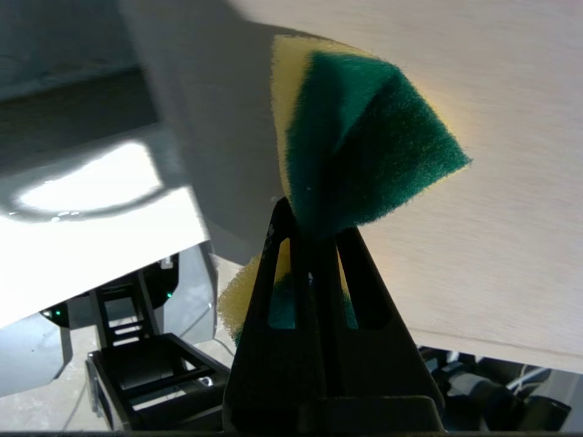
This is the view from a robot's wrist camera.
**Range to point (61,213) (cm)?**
25.8 cm.

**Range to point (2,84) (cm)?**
38.5 cm.

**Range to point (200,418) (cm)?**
45.4 cm.

